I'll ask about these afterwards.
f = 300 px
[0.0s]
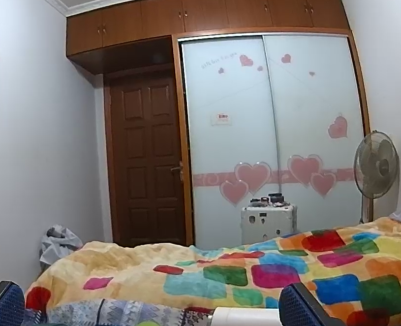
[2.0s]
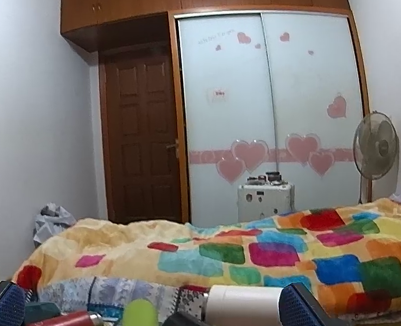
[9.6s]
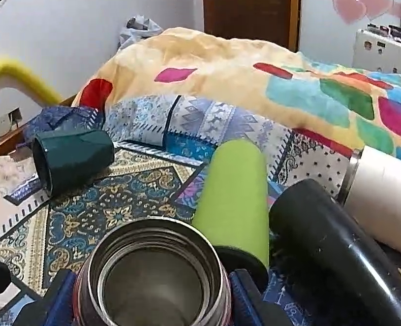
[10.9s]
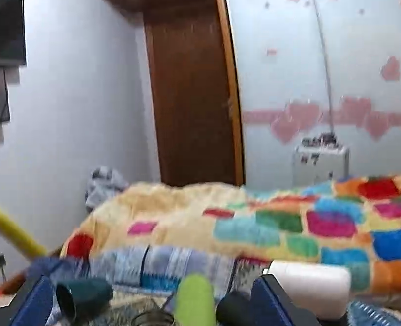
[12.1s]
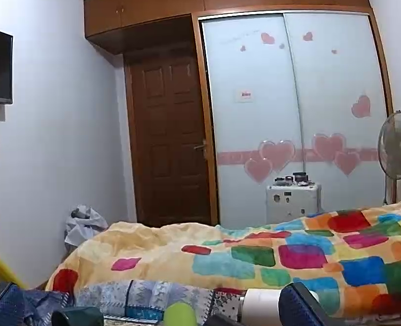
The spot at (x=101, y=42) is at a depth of 2.70 m.
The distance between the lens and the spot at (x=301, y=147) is 2.26 m.
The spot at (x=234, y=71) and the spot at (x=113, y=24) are 1.14 m apart.
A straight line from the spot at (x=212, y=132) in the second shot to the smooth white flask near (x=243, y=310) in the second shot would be 1.97 m long.
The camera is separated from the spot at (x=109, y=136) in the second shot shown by 3.03 m.
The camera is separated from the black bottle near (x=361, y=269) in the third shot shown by 0.18 m.
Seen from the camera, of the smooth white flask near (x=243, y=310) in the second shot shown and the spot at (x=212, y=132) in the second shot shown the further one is the spot at (x=212, y=132) in the second shot shown.
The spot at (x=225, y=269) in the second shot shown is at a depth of 0.80 m.
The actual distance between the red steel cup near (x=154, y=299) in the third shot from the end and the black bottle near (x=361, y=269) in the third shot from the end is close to 0.15 m.
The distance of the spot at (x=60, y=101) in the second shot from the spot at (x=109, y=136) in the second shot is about 0.76 m.
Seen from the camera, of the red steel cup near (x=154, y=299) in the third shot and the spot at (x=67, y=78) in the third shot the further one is the spot at (x=67, y=78) in the third shot.
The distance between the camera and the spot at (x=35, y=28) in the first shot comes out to 1.99 m.
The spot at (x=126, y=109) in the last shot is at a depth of 3.12 m.
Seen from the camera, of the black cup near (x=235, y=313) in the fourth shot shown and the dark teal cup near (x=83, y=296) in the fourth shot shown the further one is the dark teal cup.
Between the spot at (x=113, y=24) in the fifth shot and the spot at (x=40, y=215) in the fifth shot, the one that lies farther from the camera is the spot at (x=113, y=24) in the fifth shot.
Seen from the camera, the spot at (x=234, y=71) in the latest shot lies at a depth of 2.34 m.
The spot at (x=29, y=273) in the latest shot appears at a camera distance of 1.53 m.
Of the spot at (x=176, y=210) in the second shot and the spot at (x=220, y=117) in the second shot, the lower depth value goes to the spot at (x=220, y=117) in the second shot.
